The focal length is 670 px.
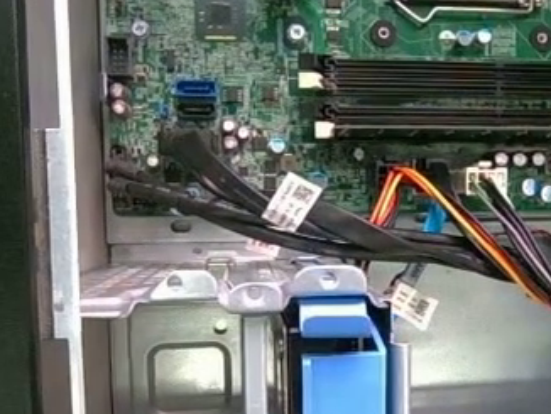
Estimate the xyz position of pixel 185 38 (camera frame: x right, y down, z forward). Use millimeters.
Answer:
(-38, -72, 298)

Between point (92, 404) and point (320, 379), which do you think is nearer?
point (320, 379)

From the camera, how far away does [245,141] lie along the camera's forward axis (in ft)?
0.979

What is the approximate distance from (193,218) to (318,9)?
0.356ft

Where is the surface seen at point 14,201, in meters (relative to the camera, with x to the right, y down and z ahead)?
(-0.052, -0.001, 0.140)

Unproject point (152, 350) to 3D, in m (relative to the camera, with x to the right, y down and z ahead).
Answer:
(-0.056, 0.067, 0.313)

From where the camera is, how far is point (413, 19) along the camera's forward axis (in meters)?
0.301

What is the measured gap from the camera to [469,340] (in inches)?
12.68

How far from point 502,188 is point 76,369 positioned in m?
0.196

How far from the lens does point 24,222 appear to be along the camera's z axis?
140 millimetres

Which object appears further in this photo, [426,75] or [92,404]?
[426,75]

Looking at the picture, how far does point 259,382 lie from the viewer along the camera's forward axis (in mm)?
162

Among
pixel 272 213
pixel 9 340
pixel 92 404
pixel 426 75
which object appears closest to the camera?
pixel 9 340

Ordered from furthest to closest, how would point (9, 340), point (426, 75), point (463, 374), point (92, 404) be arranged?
point (463, 374), point (426, 75), point (92, 404), point (9, 340)

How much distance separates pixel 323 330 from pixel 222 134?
15.5 centimetres

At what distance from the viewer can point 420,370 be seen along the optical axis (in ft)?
1.053

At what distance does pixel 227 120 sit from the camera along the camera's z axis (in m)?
0.292

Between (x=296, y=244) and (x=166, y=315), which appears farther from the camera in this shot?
(x=166, y=315)

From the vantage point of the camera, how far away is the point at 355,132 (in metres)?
0.287

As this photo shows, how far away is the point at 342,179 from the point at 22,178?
17.9 centimetres

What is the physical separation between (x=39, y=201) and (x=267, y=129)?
6.48 inches

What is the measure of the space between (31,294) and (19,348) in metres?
0.011

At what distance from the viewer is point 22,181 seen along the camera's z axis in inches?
5.52
